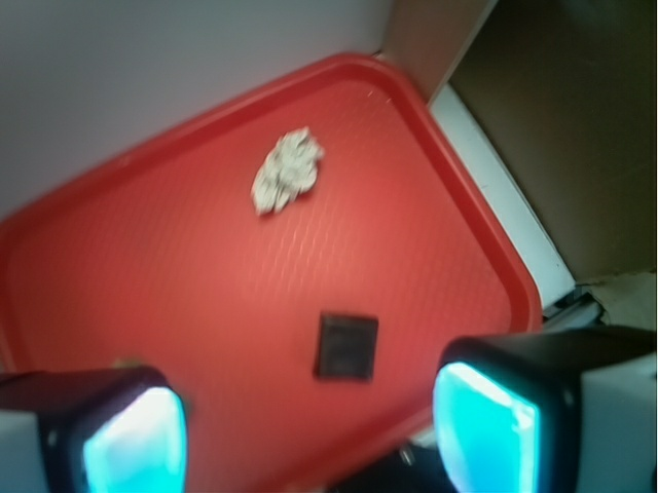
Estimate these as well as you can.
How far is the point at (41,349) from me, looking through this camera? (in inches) 10.3 in
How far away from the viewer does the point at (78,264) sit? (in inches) 10.8 in
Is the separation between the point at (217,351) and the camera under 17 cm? No
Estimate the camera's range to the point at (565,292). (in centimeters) 28.6 cm
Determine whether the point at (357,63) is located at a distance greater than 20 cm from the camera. Yes
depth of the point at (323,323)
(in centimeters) 25.2 cm
